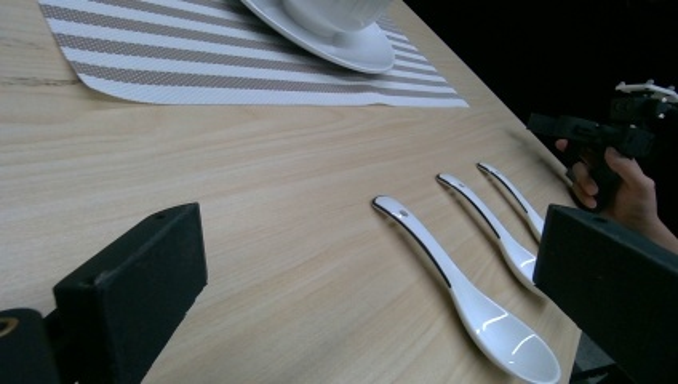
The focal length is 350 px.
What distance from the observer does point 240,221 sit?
0.524ft

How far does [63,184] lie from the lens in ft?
0.420

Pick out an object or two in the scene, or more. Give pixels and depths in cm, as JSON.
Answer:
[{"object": "spoons", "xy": [466, 288], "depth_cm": 19.9}]

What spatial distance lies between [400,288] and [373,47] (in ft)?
0.911

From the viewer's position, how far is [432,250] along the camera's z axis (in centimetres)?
20.4

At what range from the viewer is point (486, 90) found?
0.596m

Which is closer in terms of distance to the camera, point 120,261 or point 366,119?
point 120,261

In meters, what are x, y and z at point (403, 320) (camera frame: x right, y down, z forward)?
(0.033, 0.065, 0.176)

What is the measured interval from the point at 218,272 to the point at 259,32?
21.5 centimetres

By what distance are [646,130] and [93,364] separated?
21.54 inches

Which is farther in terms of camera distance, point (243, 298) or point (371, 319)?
point (371, 319)

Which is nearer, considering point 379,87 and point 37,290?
point 37,290

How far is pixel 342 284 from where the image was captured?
17.0 cm

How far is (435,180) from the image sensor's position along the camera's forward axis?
28.9 centimetres

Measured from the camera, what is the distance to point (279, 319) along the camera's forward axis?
141 mm

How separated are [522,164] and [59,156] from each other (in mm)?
463

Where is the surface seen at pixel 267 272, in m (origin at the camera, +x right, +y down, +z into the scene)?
(-0.031, 0.035, 0.151)

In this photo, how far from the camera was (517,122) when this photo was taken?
0.571 m
